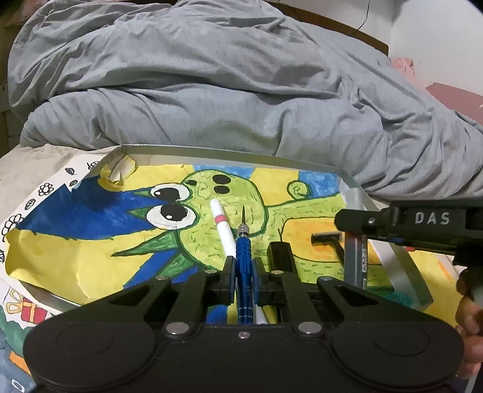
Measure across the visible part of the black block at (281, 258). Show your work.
Actual size: about 2.2 cm
Opposite edges: (268, 261), (293, 256)
Apparent size = sqrt((293 - 268)^2 + (261 - 256)^2) = 25 px
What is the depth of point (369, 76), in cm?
39.3
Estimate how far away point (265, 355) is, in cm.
4.9
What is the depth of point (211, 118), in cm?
30.0
